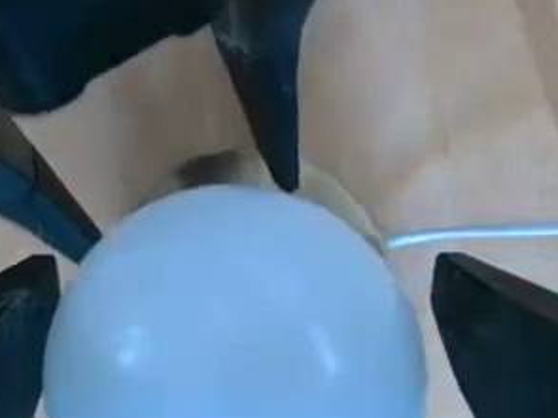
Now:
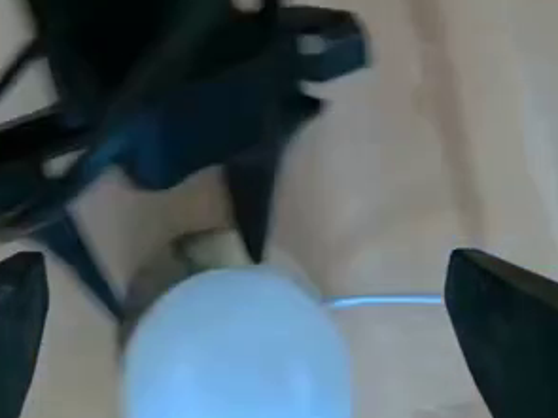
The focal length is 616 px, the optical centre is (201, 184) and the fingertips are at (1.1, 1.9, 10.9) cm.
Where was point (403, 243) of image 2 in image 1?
[480, 156]
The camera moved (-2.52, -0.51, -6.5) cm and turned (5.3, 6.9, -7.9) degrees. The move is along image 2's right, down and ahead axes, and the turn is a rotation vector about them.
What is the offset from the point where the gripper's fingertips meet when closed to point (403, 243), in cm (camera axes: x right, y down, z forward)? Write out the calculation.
Match in image 1: (480, 156)
Lens distortion: small
Corrected for the turn = (480, 156) rotated by (-5.3, -6.9, 7.9) degrees = (393, 245)
Shift in x = 393 - 403 = -10 px
Pixels from centre = 393 - 201 = 192 px
Depth = (focal length * move right - pixels from centre * move ahead) / shift = (616 * (-2.52) - 192 * (-6.5)) / (-10) = (-1552.32 - (-1248)) / (-10) = -304.32 / (-10) = 30.4 cm
Right of the camera = (x - centre x) * depth / focal length = (403 - 201) * 30.4 / 616 = 10.0 cm
Down from the camera = (y - centre y) * depth / focal length = (243 - 184) * 30.4 / 616 = 2.9 cm
From the fingertips = (right, down, depth) - fingertips = (10.0, 2.9, 30.4) - (1.1, 1.9, 10.9) = (8.9, 1.0, 19.5) cm
Between the fingers? no
